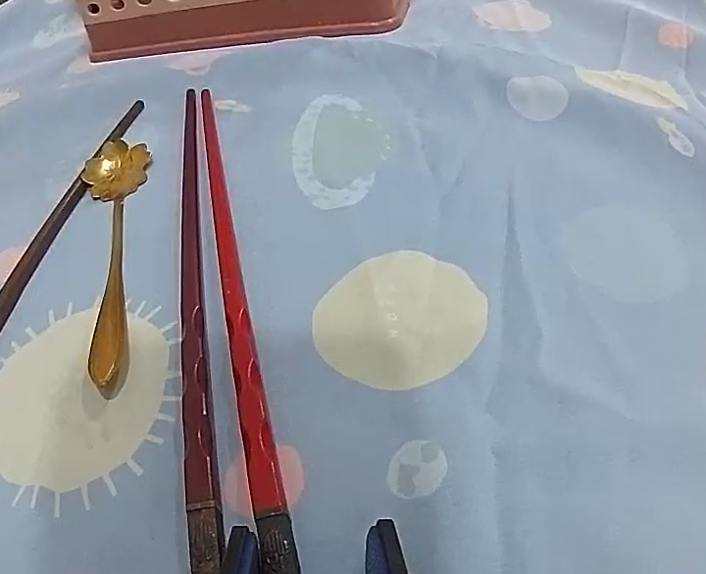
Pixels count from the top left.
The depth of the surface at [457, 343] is 155 millimeters.
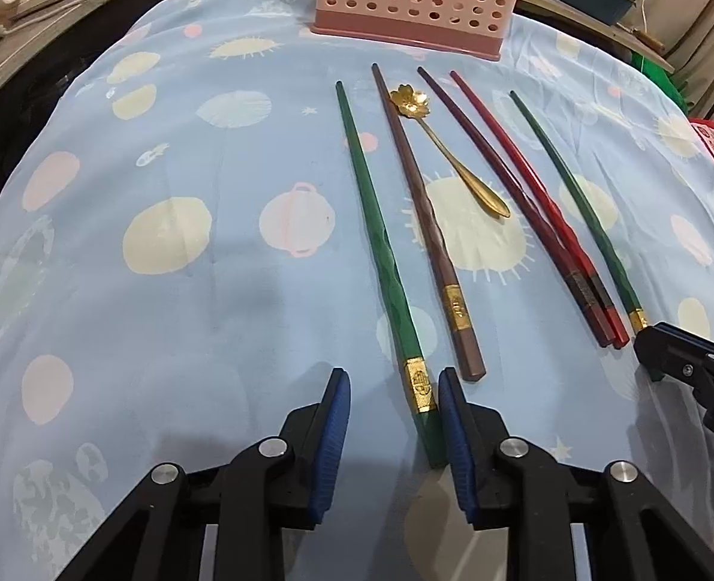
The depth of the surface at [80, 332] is 124 millimeters.
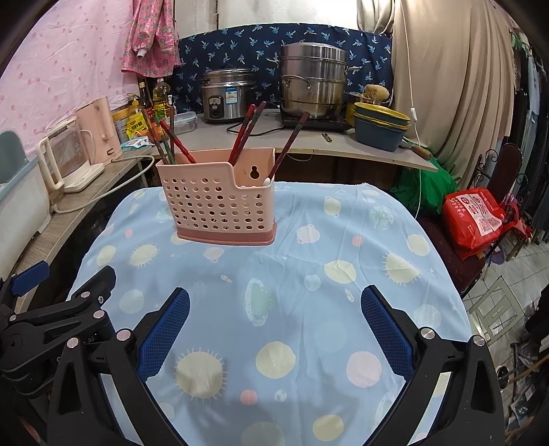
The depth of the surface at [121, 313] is 246 millimeters.
